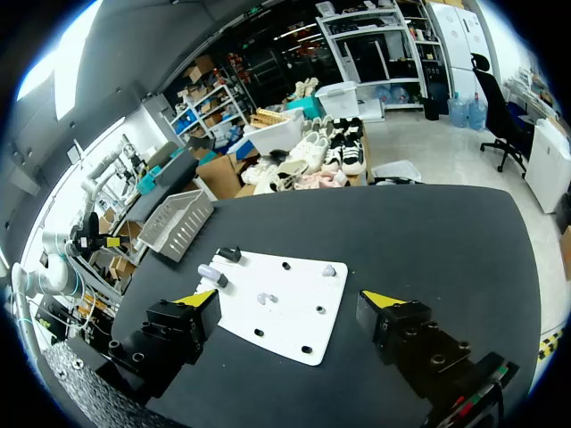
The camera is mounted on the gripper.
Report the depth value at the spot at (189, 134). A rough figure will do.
about 3.89 m
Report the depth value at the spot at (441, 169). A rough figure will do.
about 1.22 m
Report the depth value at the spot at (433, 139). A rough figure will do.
about 1.51 m
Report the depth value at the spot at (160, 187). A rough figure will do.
about 1.44 m
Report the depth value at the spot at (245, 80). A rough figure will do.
about 2.76 m
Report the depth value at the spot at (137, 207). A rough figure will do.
about 1.55 m
